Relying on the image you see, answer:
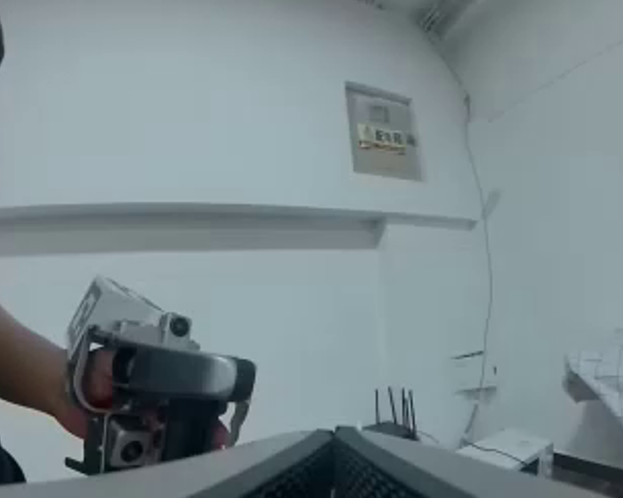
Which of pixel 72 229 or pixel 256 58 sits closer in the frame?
pixel 72 229

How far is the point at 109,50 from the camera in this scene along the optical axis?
119.5 cm

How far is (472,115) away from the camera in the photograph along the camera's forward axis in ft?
5.96

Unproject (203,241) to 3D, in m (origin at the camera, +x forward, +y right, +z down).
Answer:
(1.319, -0.467, -0.035)

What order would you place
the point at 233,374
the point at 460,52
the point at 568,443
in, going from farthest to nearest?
the point at 460,52 > the point at 568,443 > the point at 233,374

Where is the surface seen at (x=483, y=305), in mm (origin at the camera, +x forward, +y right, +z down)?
(1648, 1017, 322)

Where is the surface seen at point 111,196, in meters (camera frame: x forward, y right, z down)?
(1.101, -0.768, -0.210)

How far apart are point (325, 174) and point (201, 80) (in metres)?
0.71

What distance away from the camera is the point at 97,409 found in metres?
0.17

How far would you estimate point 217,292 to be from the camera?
4.258 ft

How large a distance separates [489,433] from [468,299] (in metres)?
0.85

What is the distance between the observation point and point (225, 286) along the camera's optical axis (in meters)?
1.31

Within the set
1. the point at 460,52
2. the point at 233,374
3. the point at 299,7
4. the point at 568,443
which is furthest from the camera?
the point at 460,52

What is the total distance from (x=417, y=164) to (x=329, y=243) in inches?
27.48

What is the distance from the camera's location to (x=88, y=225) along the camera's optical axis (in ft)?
3.85

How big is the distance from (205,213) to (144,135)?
41.0 cm

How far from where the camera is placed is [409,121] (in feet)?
5.62

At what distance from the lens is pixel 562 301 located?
125.5 centimetres

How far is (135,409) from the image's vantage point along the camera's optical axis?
19.1 cm

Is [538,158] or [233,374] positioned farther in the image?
[538,158]

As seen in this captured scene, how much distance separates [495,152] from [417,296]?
40.52 inches

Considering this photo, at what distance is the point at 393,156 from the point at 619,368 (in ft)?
4.58
